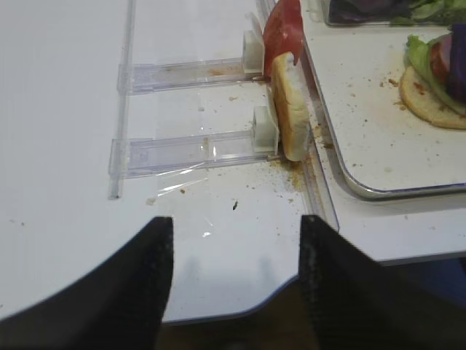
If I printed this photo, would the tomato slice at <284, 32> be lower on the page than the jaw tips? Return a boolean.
false
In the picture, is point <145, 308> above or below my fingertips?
below
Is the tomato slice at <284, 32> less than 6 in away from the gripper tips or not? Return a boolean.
false
